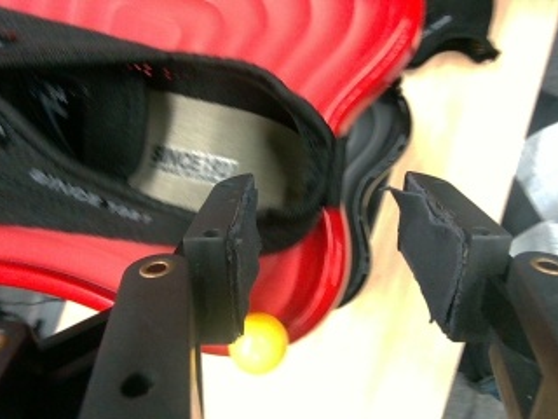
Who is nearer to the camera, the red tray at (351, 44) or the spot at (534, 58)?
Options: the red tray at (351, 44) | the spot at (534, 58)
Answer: the red tray at (351, 44)
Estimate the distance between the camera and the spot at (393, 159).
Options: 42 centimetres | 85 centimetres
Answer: 42 centimetres
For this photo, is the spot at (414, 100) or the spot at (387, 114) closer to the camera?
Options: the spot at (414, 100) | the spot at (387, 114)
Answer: the spot at (387, 114)
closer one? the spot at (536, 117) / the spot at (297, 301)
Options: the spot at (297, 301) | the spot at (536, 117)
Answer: the spot at (297, 301)
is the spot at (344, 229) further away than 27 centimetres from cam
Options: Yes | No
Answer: No
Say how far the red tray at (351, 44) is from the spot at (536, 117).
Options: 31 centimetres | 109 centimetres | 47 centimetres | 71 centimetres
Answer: 47 centimetres
